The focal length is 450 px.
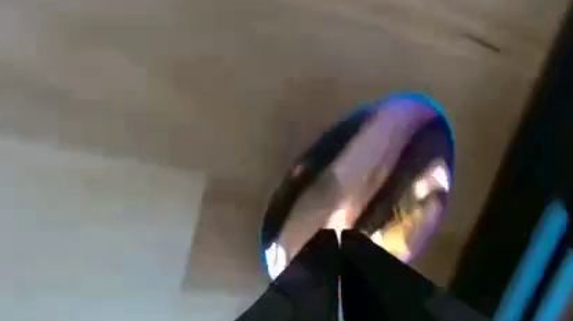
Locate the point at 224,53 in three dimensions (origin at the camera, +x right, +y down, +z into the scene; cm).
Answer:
(-1.4, -2.5, 10.4)

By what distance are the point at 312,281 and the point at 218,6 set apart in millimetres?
64

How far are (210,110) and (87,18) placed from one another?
32mm

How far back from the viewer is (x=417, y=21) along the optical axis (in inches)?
4.31

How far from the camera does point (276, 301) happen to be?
0.216 ft

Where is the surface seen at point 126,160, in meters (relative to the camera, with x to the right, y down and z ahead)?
(-0.038, 0.000, 0.108)

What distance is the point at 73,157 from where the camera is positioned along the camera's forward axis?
10.6 centimetres

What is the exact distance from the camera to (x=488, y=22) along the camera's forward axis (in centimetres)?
11.3

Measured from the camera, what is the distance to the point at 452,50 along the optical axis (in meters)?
0.114

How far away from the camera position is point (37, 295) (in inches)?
4.56

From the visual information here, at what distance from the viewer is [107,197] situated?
0.110 meters

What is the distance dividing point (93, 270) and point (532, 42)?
131mm

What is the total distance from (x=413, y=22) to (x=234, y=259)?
0.078m

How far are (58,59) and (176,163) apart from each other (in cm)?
3.4

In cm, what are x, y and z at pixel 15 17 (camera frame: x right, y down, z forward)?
(-5.6, -3.0, 9.4)

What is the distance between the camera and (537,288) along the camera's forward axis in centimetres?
12.2

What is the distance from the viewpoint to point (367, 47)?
110mm

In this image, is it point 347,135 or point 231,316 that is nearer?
point 347,135

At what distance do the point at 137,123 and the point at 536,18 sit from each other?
105 millimetres
